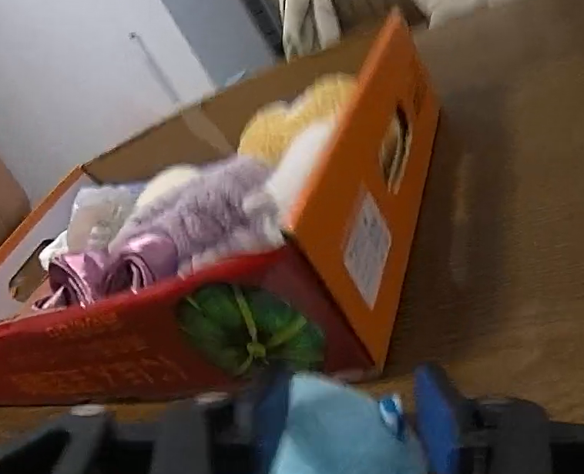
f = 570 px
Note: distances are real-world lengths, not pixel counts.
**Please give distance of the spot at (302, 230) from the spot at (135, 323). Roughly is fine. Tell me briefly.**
The distance is about 9 cm.

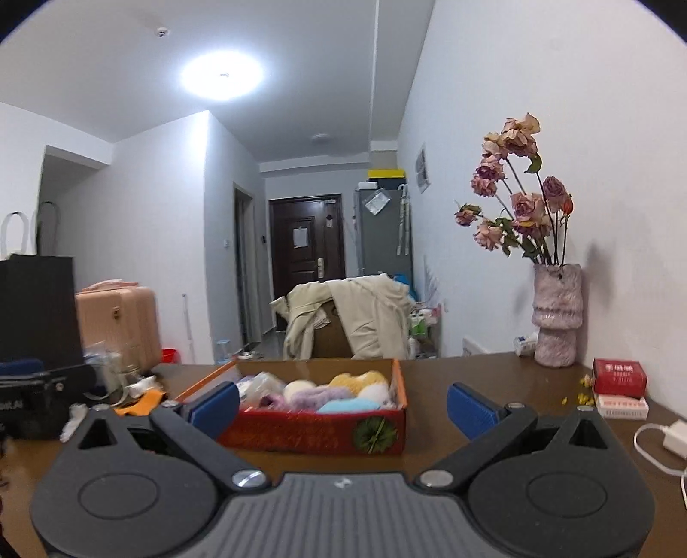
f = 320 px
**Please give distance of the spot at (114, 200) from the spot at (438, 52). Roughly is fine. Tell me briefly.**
The distance is about 340 cm.

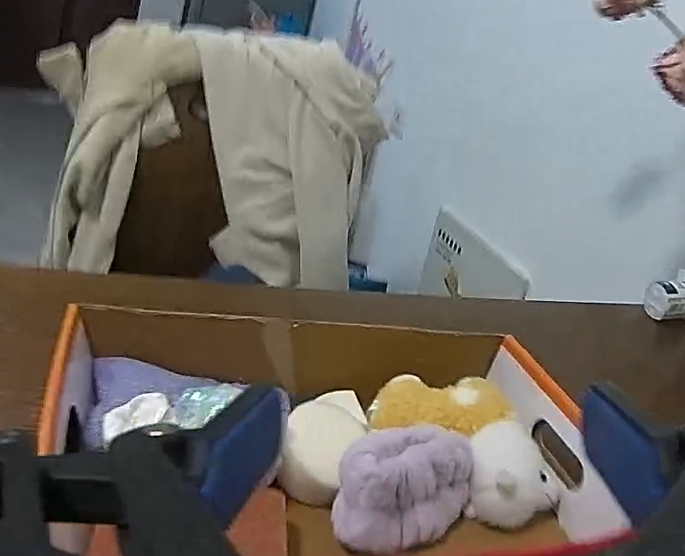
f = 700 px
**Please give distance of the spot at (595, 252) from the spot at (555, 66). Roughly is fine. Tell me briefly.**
The distance is about 40 cm.

